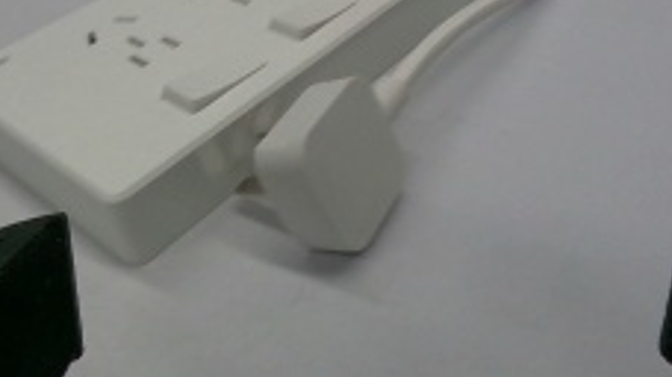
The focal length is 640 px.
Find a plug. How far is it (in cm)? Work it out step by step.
Location: (328, 154)
Opposite edges: (298, 99), (369, 242)
Apparent size = √((369 - 298)² + (242 - 99)²) = 160 px
Actual size ≈ 3.9 cm
Distance from the camera = focal length · actual size / apparent size = 640 · 3.9 / 160 = 15.6 cm
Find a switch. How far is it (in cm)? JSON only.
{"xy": [196, 86], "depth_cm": 17.7}
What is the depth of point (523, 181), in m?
0.182
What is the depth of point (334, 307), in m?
0.155
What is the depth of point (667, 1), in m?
0.245
